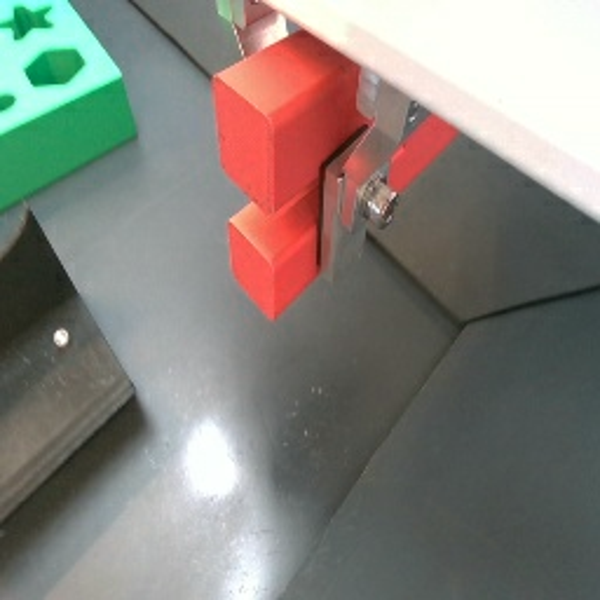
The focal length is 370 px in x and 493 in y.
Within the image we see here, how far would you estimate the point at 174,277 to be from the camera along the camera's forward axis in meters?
0.298

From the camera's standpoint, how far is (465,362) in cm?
25.2

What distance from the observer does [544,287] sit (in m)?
0.250

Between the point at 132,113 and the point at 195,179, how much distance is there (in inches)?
4.16

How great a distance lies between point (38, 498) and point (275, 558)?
149 millimetres

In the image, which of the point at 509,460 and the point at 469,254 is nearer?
the point at 509,460

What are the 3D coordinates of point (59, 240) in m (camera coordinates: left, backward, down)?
(0.199, -0.310, -0.038)

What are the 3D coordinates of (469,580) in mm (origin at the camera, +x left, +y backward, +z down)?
(-77, -158, 92)

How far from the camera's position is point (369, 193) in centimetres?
11.5

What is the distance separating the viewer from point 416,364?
0.274 metres

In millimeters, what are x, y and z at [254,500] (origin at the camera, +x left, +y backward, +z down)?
(24, -229, 95)

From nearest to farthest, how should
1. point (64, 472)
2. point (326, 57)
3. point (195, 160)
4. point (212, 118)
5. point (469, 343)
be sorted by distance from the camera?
point (326, 57), point (64, 472), point (469, 343), point (195, 160), point (212, 118)

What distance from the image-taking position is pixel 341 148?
12.3 centimetres

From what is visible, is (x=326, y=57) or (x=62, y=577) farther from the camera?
(x=62, y=577)

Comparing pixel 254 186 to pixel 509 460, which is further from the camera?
pixel 509 460

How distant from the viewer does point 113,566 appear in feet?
0.690

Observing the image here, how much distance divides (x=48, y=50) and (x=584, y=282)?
0.467m

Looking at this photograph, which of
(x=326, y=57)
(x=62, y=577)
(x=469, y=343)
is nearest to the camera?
(x=326, y=57)

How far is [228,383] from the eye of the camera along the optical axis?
26.1cm

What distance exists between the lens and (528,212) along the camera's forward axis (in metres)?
0.253

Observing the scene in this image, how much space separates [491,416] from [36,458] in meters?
0.277

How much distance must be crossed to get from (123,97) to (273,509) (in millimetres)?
304

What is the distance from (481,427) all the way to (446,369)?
0.172ft
